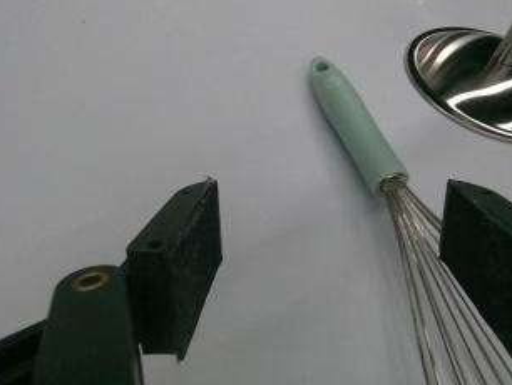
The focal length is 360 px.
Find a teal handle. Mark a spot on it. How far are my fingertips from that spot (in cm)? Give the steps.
Where the fingertips would meet: pixel (325, 205), depth ≈ 11.2 cm
Teal handle: pixel (377, 163), depth ≈ 19.5 cm
Forward = object depth - fingertip depth = 19.5 - 11.2 = 8.3 cm
Right of the fingertips ≈ 3.6 cm
Down from the fingertips ≈ -1.8 cm
Straight-line distance = sqrt(forward^2 + right^2 + down^2) = sqrt(8.3^2 + 3.6^2 + (-1.8)^2) = 9.2 cm
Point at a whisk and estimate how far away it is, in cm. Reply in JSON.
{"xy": [464, 355], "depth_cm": 16.3}
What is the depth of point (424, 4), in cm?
36.8
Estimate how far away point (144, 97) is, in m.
0.240
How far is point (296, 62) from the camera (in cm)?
28.2
